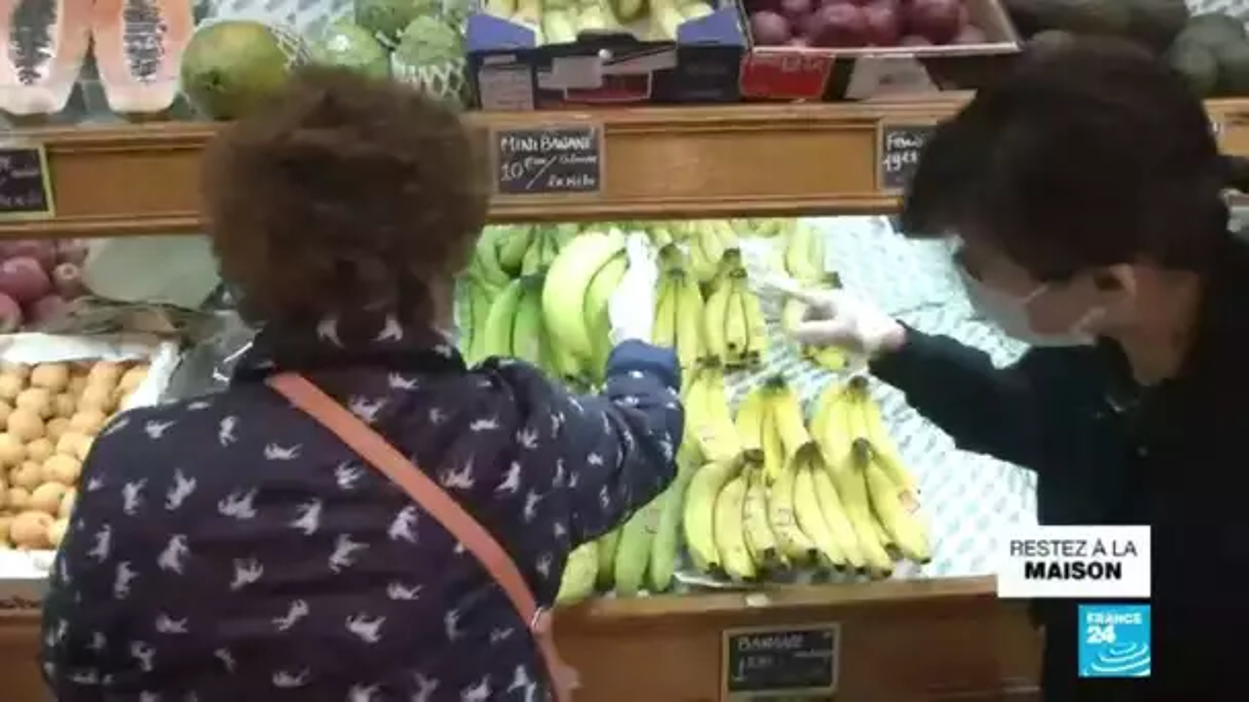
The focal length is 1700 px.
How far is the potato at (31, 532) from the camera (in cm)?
200.8
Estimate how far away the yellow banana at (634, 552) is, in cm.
201.6
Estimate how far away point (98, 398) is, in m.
2.240
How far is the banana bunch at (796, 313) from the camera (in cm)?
242.2
